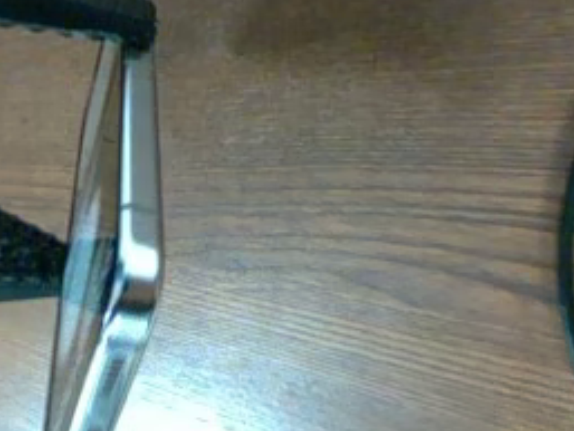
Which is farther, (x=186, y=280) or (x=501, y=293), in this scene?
(x=186, y=280)

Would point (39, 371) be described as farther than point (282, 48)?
Yes

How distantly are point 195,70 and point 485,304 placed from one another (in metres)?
0.139

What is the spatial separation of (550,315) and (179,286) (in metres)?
0.141

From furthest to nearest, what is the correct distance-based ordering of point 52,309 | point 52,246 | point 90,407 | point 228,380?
point 52,309 > point 228,380 > point 52,246 > point 90,407

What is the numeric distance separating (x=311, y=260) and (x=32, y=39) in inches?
7.39

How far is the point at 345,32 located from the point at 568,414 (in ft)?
0.439

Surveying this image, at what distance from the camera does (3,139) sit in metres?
0.358

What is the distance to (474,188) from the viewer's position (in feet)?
0.729

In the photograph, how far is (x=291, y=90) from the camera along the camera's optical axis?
0.257 meters

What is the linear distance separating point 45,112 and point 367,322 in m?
0.189

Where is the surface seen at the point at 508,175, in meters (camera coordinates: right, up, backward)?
(0.063, 0.012, -0.217)

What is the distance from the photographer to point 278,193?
0.262m

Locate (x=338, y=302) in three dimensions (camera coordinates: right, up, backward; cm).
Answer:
(1.7, -2.9, -25.0)

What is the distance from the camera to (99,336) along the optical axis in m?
0.102

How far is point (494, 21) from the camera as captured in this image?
0.710ft

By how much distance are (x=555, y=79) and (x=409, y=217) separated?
58 millimetres

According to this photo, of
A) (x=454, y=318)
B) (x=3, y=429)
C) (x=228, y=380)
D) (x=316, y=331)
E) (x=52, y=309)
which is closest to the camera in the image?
(x=454, y=318)

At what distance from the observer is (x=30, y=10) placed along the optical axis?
0.143m

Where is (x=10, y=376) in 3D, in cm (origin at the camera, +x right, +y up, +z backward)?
(-14.4, -8.4, -36.3)

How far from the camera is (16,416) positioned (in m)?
0.362

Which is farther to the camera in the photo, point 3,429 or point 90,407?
point 3,429

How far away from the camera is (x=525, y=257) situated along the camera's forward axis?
21.5 centimetres
